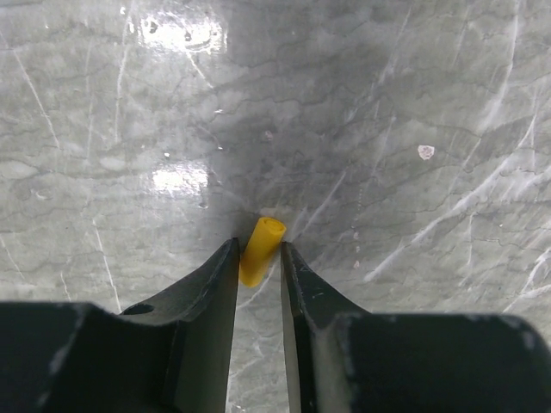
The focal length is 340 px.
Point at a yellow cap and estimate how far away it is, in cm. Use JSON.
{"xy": [260, 249], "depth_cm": 14.6}
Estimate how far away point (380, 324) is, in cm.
3.3
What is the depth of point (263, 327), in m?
0.175
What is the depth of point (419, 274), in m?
0.163
